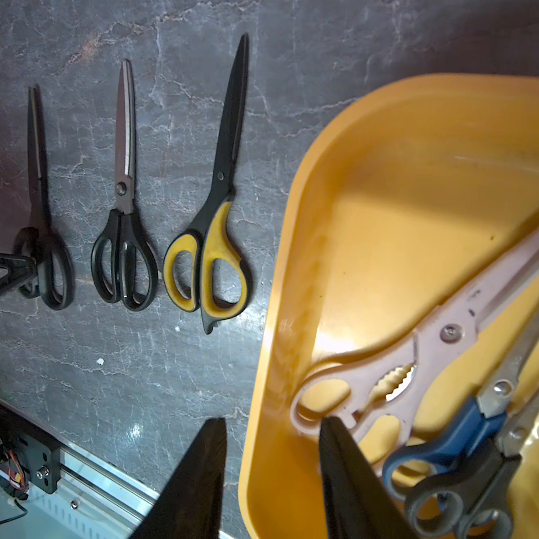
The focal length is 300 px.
(1) From the viewpoint of someone standing in front of the camera but facing toward the lens, on which side, left or right, does the dark-blue-handled scissors located at [481, 416] sit relative to the small black scissors located at [38, 244]?
Solution: left
(2) When the small black scissors located at [38, 244] and the dark-blue-handled scissors located at [481, 416] are slid together sideways, which edge of the small black scissors located at [38, 244] makes contact, right or left?
Solution: right
